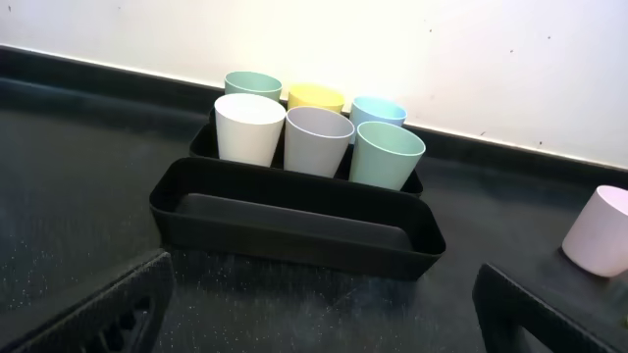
Question: Say whether the arm needs to shift left or right to align with the white cup at [238, 141].
Answer: Left.

Question: How much lateral travel brings the tool tip in line with the pink cup at [596, 239] (cm)? Say it as you would aloud.
Answer: Right: thirty centimetres.

Question: How far is the yellow cup at [321, 93] from where the fingertips are (cm)? Say it as you would aloud.
Answer: Thirty-nine centimetres.

